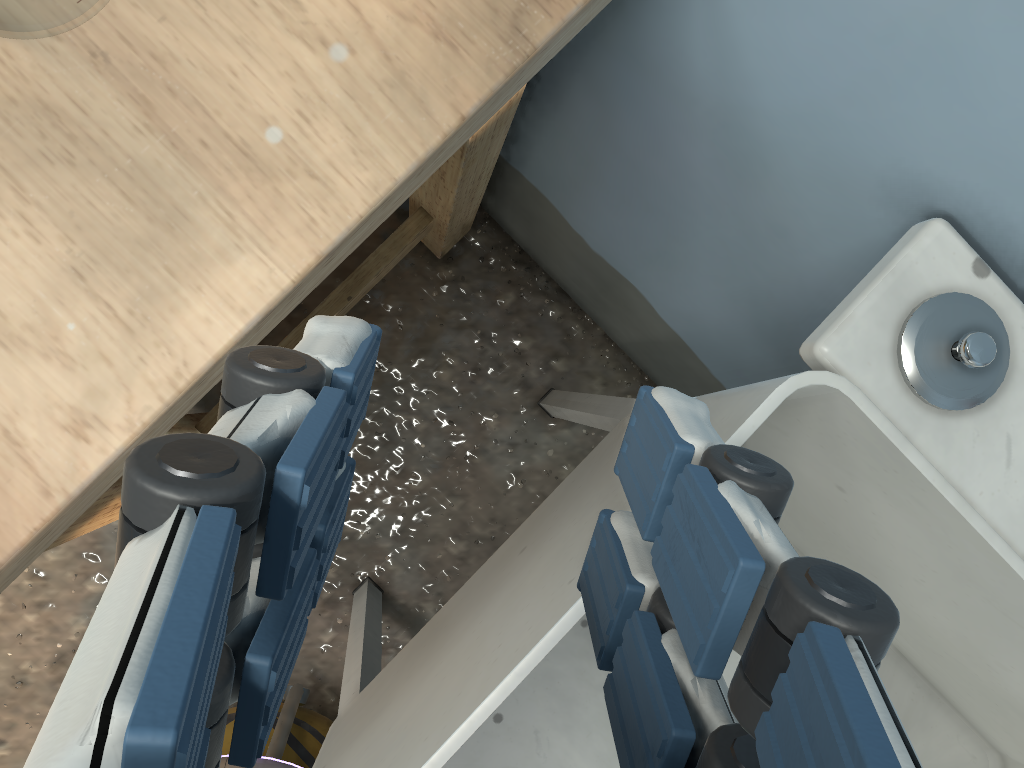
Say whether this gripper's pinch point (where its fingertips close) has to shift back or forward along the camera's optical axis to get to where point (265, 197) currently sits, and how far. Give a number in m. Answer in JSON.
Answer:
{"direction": "forward", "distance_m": 0.258}

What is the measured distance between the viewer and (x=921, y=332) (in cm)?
46.3

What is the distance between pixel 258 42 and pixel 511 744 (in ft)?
2.021

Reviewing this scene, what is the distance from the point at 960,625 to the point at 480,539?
78.4 centimetres

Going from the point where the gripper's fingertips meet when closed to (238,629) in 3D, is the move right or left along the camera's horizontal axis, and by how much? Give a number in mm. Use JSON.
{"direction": "left", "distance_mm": 34}

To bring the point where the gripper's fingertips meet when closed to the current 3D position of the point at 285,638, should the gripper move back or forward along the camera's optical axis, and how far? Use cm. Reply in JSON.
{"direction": "back", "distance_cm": 3.3}

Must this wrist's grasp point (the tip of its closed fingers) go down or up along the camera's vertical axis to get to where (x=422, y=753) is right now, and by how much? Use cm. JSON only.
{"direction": "down", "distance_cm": 17.9}

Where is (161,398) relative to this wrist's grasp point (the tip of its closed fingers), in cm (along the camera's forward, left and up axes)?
(25.1, 16.5, 1.6)

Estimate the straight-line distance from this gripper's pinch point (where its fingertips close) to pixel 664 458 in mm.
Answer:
33

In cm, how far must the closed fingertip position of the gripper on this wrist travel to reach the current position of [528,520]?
62.5

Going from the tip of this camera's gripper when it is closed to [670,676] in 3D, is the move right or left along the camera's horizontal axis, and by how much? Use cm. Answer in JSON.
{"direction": "right", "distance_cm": 2.8}

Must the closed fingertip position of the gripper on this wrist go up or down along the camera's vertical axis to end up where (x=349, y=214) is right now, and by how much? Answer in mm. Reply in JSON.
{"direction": "up", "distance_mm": 107}

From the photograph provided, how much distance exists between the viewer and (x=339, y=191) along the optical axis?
41.0 centimetres

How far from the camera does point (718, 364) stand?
1012mm

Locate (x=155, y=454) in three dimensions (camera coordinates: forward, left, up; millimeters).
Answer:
(91, 39, -8)

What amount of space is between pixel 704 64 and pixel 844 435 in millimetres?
259

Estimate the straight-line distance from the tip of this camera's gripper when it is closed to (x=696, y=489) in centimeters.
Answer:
4.1

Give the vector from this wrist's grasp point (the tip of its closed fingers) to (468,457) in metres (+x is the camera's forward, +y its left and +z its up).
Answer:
(1.148, 0.064, -0.093)

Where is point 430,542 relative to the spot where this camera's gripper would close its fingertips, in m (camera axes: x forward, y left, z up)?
(1.138, 0.123, -0.225)

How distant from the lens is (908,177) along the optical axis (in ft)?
1.571
